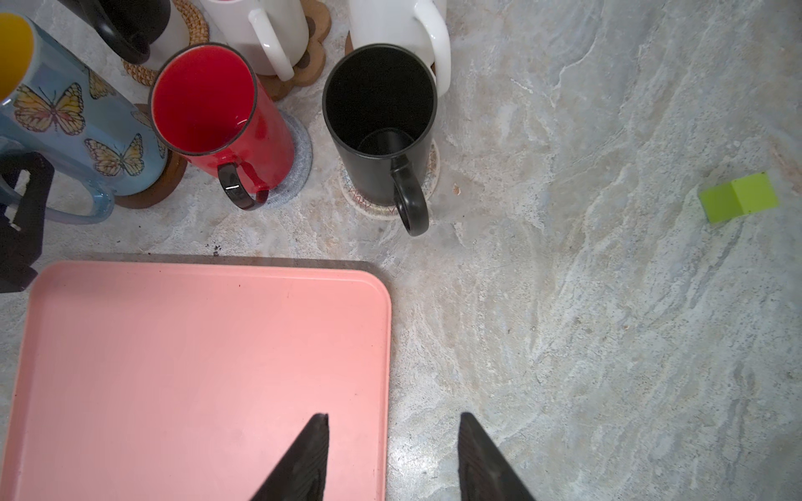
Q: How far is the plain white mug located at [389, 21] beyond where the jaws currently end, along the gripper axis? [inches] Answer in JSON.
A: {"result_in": 9.2}
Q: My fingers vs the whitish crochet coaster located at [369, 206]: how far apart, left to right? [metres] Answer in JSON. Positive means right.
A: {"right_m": -0.015}
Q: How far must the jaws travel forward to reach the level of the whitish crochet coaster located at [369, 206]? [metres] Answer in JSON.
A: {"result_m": 0.224}
